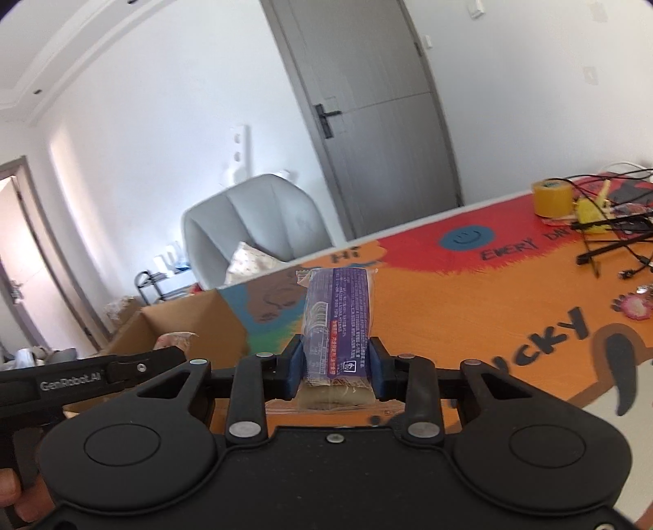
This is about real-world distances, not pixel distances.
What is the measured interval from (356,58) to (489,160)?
1032 millimetres

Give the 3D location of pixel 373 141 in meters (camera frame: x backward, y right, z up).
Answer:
(-1.825, 0.246, 0.816)

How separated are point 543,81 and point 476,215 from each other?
680mm

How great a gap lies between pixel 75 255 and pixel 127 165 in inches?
41.22

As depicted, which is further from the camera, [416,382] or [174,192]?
[174,192]

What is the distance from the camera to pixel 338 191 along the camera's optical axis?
6.417 feet

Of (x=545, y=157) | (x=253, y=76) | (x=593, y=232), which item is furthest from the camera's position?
(x=253, y=76)

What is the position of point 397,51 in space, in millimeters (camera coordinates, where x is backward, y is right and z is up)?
(-1555, 399, 1392)

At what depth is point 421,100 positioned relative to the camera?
5.588ft

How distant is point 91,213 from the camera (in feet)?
6.404

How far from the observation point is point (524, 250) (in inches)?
15.08

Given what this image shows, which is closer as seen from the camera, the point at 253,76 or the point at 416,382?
the point at 416,382

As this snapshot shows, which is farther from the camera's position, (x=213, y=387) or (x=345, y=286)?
(x=345, y=286)

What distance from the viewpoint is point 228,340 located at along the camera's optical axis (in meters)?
0.325

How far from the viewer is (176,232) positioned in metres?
2.054

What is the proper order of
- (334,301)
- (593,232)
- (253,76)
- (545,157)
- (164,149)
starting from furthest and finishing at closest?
(164,149) > (253,76) > (545,157) > (593,232) > (334,301)

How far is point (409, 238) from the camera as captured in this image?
54.3 centimetres

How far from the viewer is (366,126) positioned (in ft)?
5.848

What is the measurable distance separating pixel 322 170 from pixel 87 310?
2.412 m

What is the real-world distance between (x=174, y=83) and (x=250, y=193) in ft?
4.603

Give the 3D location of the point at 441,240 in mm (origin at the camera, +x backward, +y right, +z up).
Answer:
(-496, 181, 49)

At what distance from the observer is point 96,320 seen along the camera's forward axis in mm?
2164

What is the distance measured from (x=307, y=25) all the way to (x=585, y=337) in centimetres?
208.4
